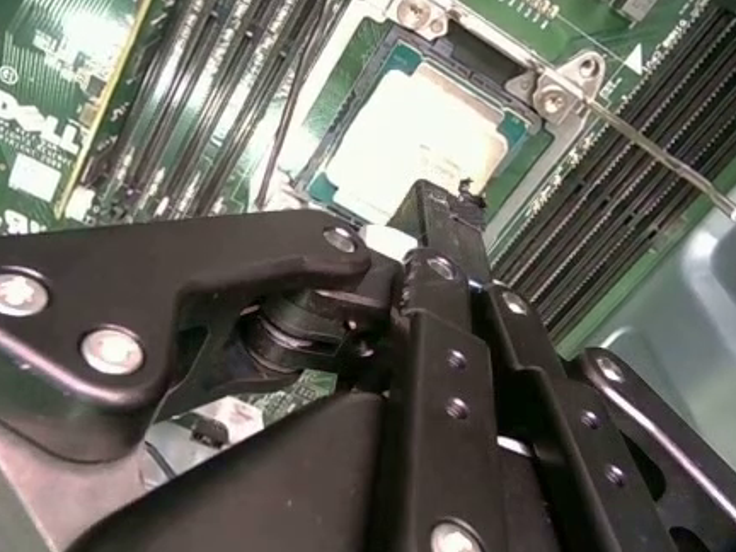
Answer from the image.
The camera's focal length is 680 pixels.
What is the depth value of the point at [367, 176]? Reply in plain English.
Measured from the camera, the point at [367, 176] is 197mm away.

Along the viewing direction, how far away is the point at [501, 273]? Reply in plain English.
The camera is separated from the point at [501, 273] by 221mm.

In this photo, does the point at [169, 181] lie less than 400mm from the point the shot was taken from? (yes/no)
yes

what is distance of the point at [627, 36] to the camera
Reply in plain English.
The distance between the lens and the point at [627, 36] is 181mm.

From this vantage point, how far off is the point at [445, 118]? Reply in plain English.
The point at [445, 118] has a depth from the camera of 188mm.

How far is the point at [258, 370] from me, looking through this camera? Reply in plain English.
Relative to the camera, the point at [258, 370] sits at a depth of 109mm.

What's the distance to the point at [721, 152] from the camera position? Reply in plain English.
The point at [721, 152] lies at roughly 194mm from the camera.

